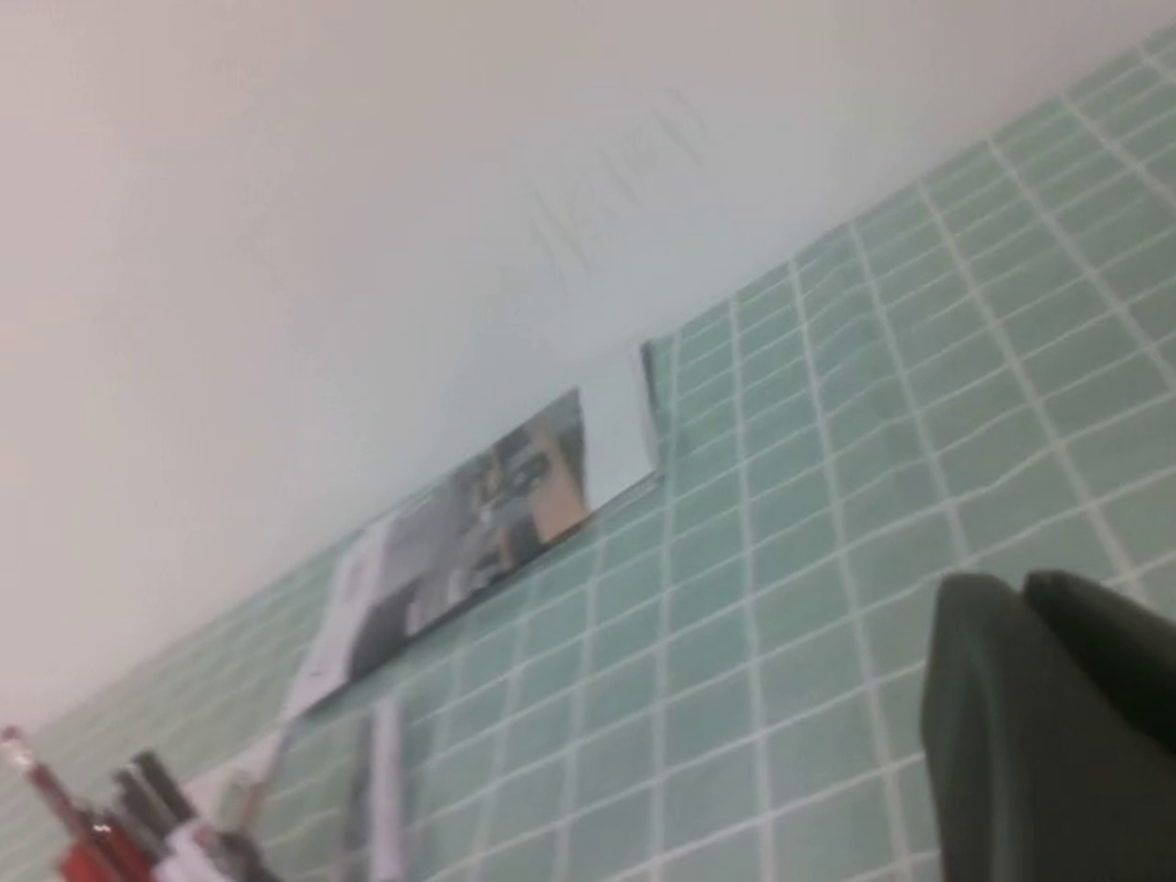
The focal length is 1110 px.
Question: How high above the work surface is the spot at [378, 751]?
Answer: 0.0 centimeters

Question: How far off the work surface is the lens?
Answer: 27.3 centimeters

